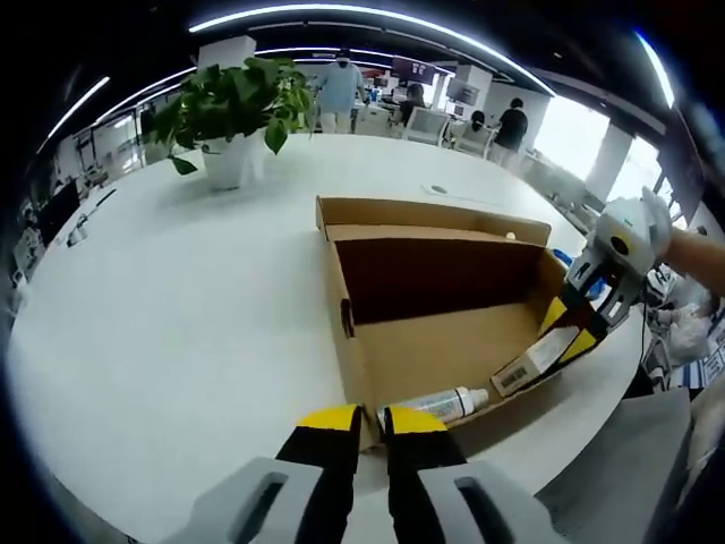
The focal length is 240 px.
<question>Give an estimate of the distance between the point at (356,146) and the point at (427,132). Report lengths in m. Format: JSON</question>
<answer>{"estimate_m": 2.040}</answer>
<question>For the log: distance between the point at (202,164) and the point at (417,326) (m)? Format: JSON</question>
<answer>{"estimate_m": 0.783}</answer>
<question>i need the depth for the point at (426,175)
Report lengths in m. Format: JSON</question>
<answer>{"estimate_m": 0.604}</answer>
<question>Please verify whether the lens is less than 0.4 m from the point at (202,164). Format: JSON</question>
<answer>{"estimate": false}</answer>
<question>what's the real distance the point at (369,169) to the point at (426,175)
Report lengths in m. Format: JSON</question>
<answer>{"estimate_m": 0.166}</answer>
